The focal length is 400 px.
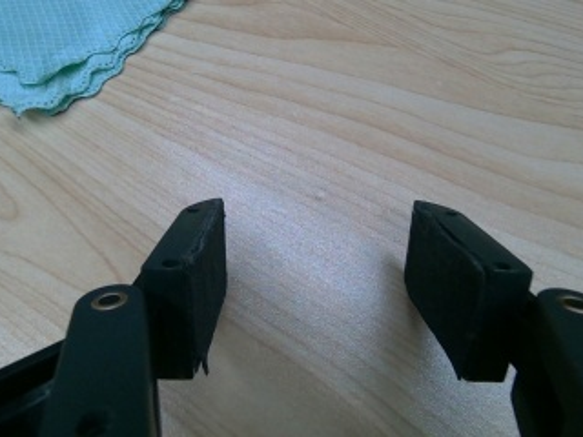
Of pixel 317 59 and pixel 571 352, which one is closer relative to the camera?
pixel 571 352

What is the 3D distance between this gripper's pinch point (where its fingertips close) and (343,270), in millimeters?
11

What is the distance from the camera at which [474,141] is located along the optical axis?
0.134 metres

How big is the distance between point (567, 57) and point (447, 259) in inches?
5.24

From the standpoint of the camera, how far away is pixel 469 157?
130 mm

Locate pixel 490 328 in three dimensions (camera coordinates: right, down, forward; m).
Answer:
(0.035, 0.019, 0.069)

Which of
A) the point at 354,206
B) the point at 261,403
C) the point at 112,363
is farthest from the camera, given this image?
the point at 354,206

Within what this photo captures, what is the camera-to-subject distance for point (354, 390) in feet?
0.310

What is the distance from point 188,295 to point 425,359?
63 mm

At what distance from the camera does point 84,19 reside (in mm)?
162

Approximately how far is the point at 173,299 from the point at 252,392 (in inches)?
1.54

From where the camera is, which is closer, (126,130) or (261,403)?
(261,403)

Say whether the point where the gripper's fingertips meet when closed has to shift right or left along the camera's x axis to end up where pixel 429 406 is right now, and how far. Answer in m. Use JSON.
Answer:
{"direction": "right", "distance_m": 0.025}

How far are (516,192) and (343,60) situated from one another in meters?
0.078

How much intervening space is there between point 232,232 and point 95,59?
0.094 m

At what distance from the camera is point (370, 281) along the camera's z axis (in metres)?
0.108

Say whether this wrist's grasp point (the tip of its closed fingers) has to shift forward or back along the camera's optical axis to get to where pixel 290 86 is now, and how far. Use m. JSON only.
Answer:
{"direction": "forward", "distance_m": 0.033}

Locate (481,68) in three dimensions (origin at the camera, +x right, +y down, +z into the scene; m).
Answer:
(0.073, -0.058, 0.152)

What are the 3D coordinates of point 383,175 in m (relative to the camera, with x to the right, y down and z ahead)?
(0.029, -0.014, 0.126)

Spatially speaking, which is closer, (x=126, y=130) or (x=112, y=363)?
(x=112, y=363)

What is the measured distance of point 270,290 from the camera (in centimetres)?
10.6

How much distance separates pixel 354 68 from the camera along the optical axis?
0.151 meters

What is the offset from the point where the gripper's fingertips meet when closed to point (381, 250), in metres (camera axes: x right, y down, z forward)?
(0.019, 0.003, 0.001)

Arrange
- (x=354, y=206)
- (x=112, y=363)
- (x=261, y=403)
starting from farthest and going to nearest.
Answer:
(x=354, y=206) > (x=261, y=403) > (x=112, y=363)

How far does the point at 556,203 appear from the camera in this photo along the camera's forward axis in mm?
122

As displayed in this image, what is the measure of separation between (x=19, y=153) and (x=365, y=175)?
4.45 inches

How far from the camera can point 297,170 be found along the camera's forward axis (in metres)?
0.126
